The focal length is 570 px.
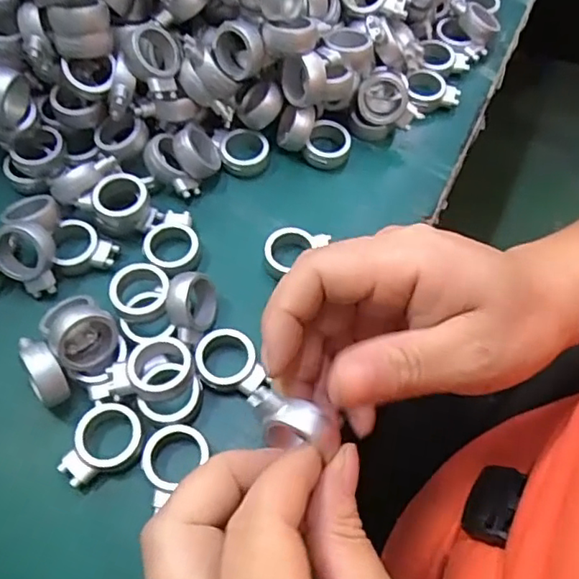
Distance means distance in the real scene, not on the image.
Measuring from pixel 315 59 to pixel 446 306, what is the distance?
0.485ft

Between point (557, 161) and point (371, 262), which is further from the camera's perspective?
point (557, 161)

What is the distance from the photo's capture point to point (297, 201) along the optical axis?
30.1 centimetres

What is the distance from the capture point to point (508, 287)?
7.85 inches

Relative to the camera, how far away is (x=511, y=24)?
1.191 ft

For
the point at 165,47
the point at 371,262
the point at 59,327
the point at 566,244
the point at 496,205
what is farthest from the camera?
the point at 496,205

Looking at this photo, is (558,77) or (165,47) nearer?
(165,47)

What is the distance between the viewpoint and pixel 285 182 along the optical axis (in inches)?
12.03

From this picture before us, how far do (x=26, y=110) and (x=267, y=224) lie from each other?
0.418 feet

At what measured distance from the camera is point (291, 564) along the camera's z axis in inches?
5.84

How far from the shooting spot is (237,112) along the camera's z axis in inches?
12.08

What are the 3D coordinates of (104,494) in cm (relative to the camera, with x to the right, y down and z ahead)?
(-7.3, 8.1, 22.6)

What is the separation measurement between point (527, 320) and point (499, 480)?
0.363ft

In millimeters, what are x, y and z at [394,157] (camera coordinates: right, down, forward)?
(58, -73, 316)

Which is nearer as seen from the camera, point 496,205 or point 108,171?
point 108,171

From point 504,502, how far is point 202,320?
0.536ft

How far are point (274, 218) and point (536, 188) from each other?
1.197 meters

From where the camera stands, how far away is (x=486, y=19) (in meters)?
0.348

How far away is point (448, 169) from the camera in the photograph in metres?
0.311

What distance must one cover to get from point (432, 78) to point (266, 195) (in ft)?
0.414

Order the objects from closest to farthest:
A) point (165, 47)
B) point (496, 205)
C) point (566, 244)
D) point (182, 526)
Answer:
point (182, 526)
point (566, 244)
point (165, 47)
point (496, 205)

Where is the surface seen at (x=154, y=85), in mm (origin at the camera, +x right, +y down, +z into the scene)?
(-65, -98, 275)

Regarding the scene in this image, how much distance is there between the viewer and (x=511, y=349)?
195 mm
